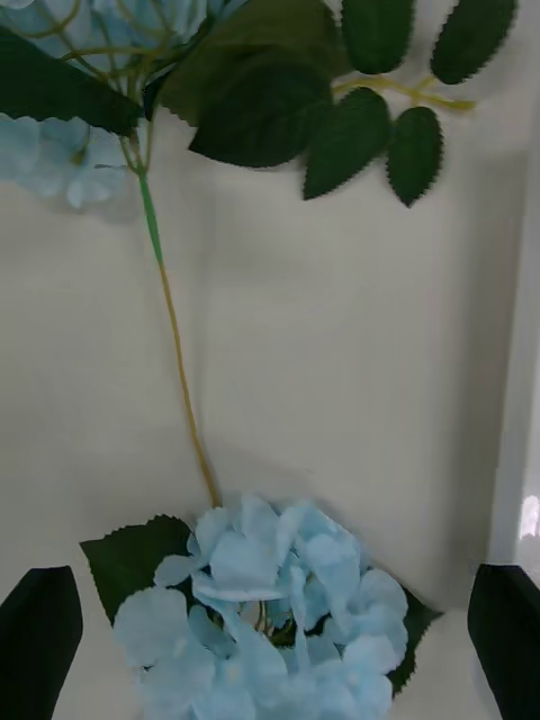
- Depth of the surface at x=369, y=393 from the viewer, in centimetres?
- 26 cm
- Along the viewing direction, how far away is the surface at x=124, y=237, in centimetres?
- 25 cm
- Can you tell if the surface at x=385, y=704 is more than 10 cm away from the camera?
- Yes
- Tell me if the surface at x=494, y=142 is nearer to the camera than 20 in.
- Yes
